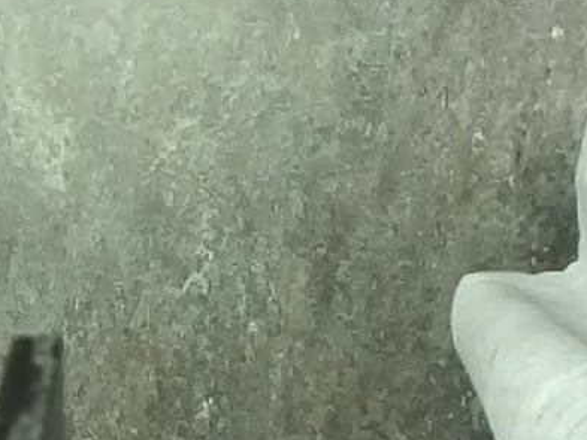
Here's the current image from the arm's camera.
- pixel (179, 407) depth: 1.48m
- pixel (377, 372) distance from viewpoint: 1.44m
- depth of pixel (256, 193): 1.44m
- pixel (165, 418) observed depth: 1.48m
